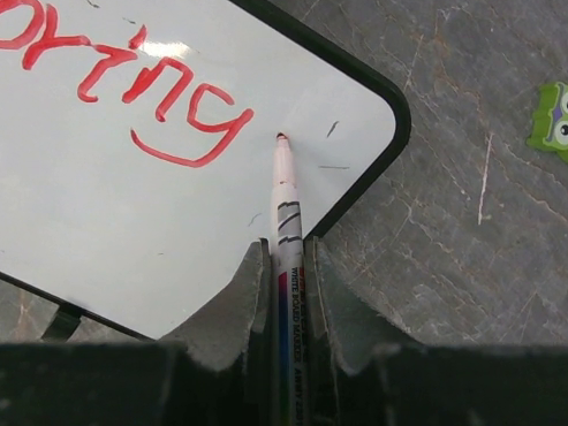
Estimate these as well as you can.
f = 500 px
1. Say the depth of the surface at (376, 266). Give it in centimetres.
35.1
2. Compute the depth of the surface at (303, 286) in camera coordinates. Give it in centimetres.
10.3
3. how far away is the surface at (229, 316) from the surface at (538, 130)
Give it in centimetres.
35.2
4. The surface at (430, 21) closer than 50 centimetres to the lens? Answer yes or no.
Yes
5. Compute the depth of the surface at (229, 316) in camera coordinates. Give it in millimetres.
87
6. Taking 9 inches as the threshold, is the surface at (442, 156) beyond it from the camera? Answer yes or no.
Yes
